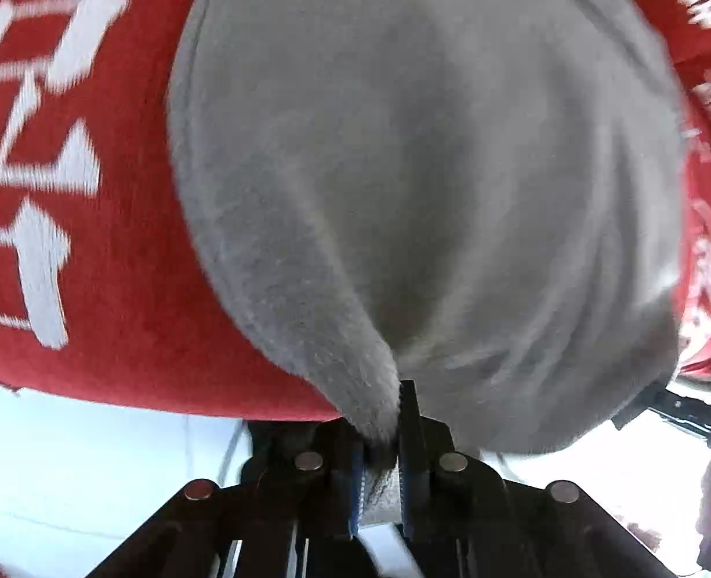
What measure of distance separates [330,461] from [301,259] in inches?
2.54

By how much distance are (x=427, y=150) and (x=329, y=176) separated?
0.04 m

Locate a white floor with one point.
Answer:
(61, 483)

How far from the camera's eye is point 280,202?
11.7 centimetres

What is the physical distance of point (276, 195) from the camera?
11.6cm

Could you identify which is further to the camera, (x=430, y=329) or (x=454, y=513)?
(x=430, y=329)

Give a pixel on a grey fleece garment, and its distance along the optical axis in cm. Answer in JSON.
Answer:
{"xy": [427, 181], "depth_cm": 13.1}

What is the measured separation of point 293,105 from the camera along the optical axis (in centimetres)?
11.4

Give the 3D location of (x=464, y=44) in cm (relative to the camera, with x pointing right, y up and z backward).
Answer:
(4.2, 9.9, -11.4)

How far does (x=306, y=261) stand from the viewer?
0.12m

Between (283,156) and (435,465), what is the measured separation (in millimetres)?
106

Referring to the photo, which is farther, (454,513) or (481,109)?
(481,109)

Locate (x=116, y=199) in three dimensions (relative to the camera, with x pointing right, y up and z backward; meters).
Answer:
(-0.094, 0.035, -0.114)

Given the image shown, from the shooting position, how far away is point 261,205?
116mm

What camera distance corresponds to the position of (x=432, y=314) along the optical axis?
141mm

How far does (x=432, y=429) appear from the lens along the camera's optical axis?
0.09m

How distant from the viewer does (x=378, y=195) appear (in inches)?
5.12

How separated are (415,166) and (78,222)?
13.7 cm

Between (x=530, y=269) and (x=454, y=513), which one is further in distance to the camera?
(x=530, y=269)
